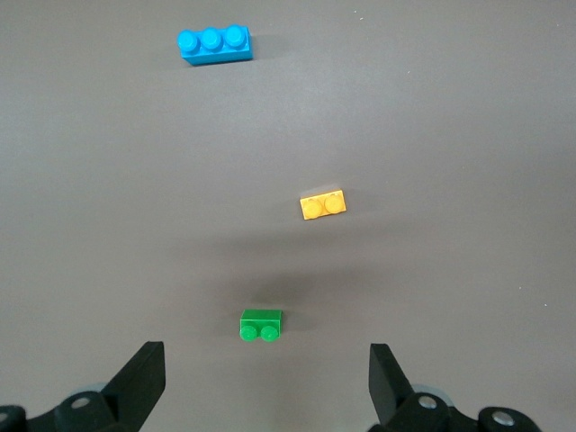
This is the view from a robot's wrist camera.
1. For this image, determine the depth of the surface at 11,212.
55 cm.
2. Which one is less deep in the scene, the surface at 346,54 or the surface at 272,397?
The surface at 346,54.
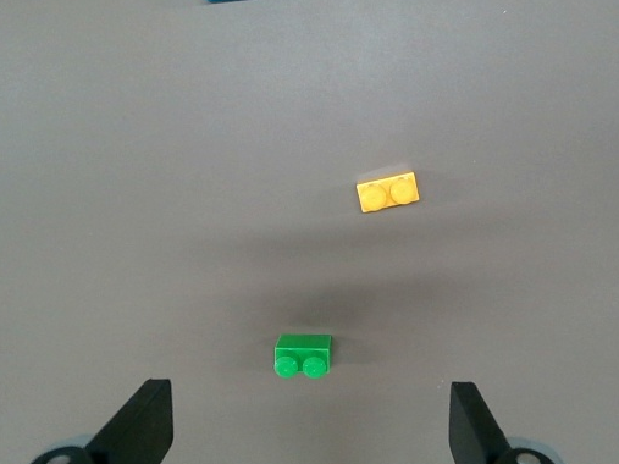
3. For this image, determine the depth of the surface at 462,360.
57 cm.
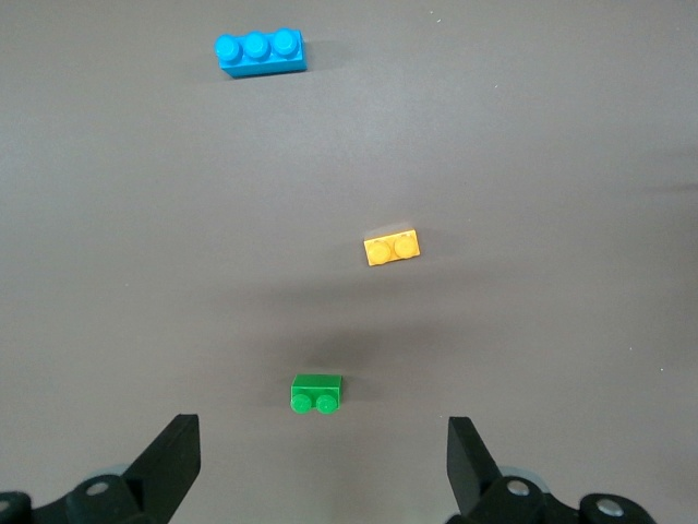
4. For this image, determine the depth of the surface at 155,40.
50 cm.
